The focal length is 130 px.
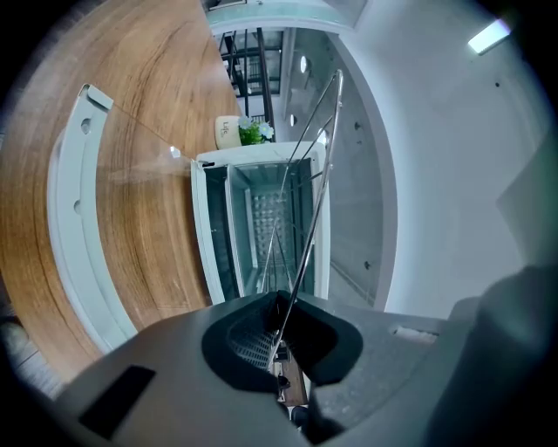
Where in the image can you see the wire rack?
(307, 244)

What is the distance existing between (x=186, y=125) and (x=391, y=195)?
1.732 m

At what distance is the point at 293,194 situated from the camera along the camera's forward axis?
427mm

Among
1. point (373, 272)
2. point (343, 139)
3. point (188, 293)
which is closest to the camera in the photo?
point (188, 293)

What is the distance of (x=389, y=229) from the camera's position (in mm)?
1244

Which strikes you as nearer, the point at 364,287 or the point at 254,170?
the point at 254,170

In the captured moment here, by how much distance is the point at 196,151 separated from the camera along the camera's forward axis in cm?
25.2

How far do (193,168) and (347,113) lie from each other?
418.1cm

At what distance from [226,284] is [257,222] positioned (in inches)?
10.20

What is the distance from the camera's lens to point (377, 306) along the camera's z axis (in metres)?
1.366

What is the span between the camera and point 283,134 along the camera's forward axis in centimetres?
502.6

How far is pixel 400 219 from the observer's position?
1.114 m

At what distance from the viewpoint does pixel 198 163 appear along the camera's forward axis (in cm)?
21.5

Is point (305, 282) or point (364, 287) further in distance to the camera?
point (364, 287)

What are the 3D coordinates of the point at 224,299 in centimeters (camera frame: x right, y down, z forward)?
(-12.7, 18.0, 27.5)

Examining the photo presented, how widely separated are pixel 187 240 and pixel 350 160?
3984 millimetres

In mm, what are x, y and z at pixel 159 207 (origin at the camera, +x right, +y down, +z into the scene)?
(-176, -25, 157)

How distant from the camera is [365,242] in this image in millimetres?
2869
